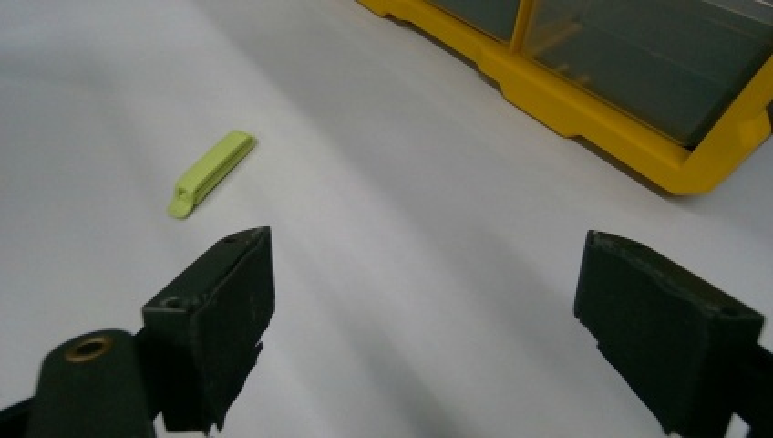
What's the depth of the small yellow-green clip near 214,166 in this frame in millimeters?

225 millimetres.

Any idea how wide the small yellow-green clip near 214,166 is in millimeters?

16 millimetres.

Looking at this picture, how long is the small yellow-green clip near 214,166 in millimeters?

64 millimetres.

